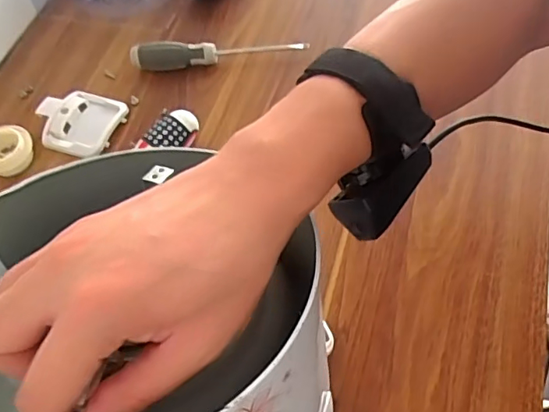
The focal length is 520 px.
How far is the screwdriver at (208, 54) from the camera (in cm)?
56.5
